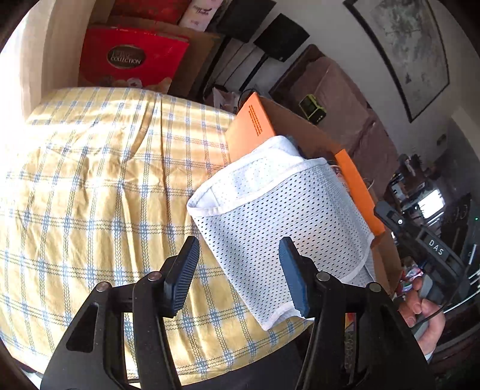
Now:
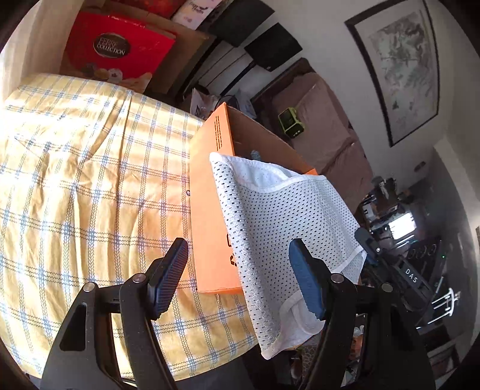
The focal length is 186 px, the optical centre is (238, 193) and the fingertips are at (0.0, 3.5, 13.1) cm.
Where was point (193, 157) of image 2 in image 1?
[231, 147]
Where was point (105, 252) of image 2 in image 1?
[159, 244]
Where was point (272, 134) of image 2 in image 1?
[302, 119]
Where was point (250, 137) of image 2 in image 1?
[283, 123]
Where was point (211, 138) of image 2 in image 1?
[248, 126]
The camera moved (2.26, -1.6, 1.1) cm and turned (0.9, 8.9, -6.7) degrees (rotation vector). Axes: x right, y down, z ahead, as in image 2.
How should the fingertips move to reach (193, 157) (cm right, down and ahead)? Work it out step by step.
Same point in image 1: (231, 147)
Lens distortion: too large to triangulate
Depth by eye ≈ 26.9 cm
Right of the camera ≈ -6.8 cm
Down from the camera ≈ -5.5 cm
Offset = (right, down, depth) − fingertips = (-6.8, -5.5, 26.9) − (0.0, 3.5, 13.1) = (-6.8, -9.0, 13.8) cm
Between the fingers? no
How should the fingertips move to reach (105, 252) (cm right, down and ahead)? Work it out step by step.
Same point in image 1: (159, 244)
Lens distortion: too large to triangulate
Depth by eye ≈ 13.8 cm
Right of the camera ≈ -12.8 cm
Down from the camera ≈ 5.7 cm
Offset = (right, down, depth) − fingertips = (-12.8, 5.7, 13.8) − (0.0, 3.5, 13.1) = (-12.8, 2.2, 0.7) cm
Between the fingers? no
